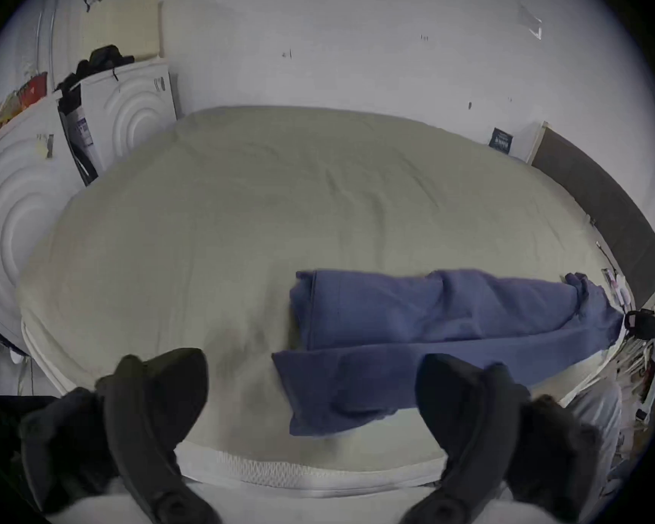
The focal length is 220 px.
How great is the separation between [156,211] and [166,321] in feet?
0.641

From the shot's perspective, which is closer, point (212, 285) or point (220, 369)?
point (220, 369)

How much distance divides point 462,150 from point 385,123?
311 mm

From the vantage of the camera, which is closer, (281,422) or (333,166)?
(281,422)

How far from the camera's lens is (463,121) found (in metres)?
0.876

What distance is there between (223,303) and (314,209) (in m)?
0.167

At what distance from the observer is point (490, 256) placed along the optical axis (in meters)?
0.267

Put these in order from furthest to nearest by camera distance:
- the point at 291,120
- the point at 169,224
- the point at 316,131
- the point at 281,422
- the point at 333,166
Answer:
the point at 291,120 > the point at 316,131 > the point at 333,166 > the point at 169,224 > the point at 281,422

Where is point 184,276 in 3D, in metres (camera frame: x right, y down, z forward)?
(-0.150, 0.016, 0.195)

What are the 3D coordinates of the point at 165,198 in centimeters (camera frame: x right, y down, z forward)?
(-26.2, -10.2, 27.5)

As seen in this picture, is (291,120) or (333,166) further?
(291,120)

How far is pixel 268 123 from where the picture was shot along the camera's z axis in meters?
0.559

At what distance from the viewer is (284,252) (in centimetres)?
23.0

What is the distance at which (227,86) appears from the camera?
0.779 m

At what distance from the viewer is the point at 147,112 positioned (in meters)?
0.550

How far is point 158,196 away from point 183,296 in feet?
0.736

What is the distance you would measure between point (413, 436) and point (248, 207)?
12.30 inches

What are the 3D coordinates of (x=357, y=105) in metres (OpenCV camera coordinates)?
(0.163, -0.772, 0.884)

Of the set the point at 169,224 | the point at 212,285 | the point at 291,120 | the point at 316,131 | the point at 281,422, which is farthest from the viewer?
the point at 291,120

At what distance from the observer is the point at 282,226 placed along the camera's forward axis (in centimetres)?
25.5

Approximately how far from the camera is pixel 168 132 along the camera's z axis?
1.755 feet

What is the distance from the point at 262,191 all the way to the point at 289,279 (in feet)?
0.537

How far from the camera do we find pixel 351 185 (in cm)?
33.4
